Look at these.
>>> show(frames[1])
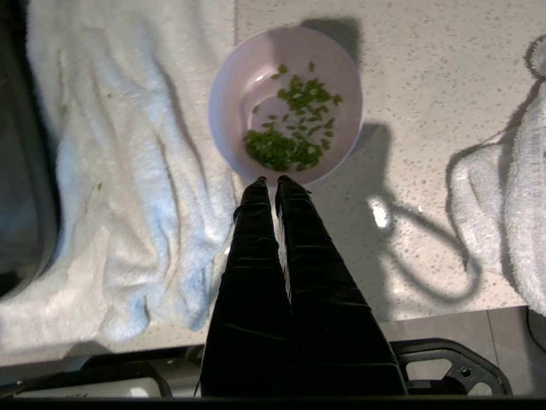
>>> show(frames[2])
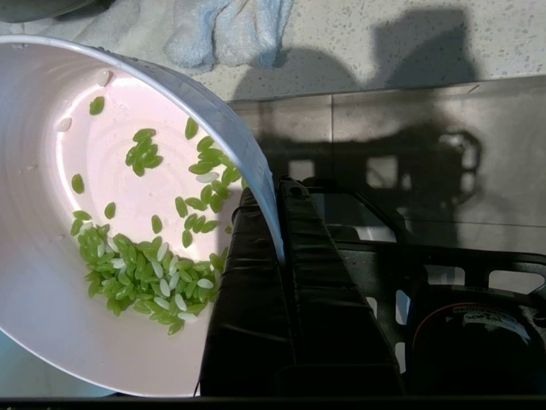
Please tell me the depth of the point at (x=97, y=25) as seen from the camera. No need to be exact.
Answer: 37 cm
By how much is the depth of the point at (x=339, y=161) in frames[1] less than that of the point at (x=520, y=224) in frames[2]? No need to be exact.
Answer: 84 cm
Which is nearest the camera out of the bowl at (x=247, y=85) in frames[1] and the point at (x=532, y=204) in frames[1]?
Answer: The point at (x=532, y=204) in frames[1]
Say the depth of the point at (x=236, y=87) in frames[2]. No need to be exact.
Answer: 35 cm
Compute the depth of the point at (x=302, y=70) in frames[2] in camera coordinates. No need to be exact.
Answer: 33 cm
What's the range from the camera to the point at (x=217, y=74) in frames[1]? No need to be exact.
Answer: 28 cm
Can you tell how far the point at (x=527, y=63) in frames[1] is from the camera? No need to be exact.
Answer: 27 cm
